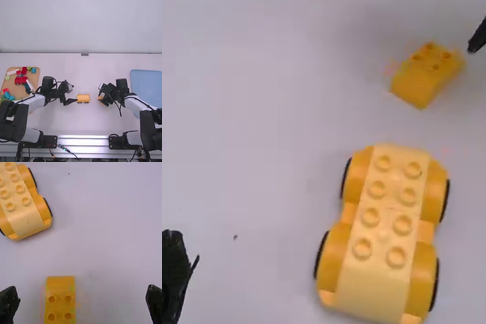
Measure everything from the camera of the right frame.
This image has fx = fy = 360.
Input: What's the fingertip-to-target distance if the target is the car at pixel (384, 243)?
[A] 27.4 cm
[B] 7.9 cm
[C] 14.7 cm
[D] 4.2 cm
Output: [B] 7.9 cm
